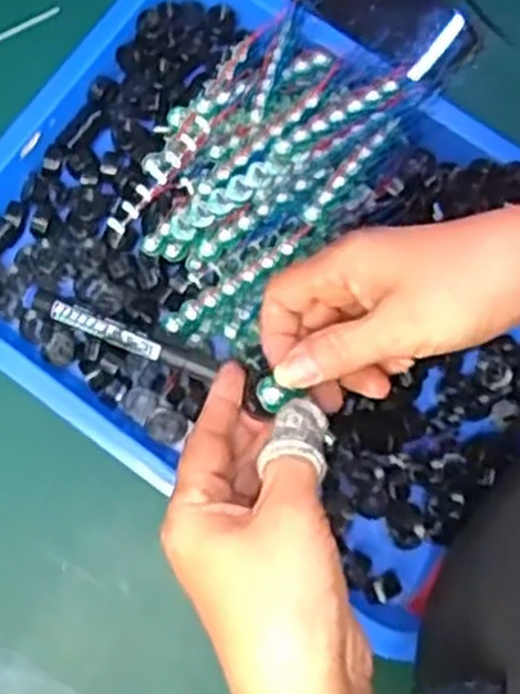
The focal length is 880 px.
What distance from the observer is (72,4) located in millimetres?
675

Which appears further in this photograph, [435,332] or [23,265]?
[23,265]

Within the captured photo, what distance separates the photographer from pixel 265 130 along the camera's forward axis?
1.717 ft

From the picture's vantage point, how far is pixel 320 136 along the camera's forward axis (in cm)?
52.1

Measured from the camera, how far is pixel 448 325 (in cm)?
37.1

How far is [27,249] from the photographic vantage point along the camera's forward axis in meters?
0.535

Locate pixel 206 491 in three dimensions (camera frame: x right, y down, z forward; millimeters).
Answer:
(-22, 57, 360)

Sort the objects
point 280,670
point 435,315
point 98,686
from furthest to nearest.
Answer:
point 98,686, point 435,315, point 280,670

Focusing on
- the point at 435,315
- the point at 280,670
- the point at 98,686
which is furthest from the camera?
the point at 98,686

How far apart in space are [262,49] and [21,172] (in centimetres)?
17.1

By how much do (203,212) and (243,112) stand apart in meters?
0.070

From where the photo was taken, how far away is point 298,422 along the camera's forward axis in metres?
0.384

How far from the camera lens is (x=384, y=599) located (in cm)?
52.6

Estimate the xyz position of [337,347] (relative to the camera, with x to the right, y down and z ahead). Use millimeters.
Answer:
(33, -1, 393)

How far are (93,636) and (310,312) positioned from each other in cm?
23.5

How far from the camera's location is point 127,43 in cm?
55.8

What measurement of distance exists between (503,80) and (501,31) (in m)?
0.035

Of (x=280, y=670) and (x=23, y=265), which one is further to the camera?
(x=23, y=265)

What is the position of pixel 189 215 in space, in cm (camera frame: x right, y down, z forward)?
(-4.1, -7.7, 51.0)

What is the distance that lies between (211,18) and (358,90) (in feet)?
0.389

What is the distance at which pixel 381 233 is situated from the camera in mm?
384

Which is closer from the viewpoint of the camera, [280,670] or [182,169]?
[280,670]

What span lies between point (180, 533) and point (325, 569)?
0.055 meters
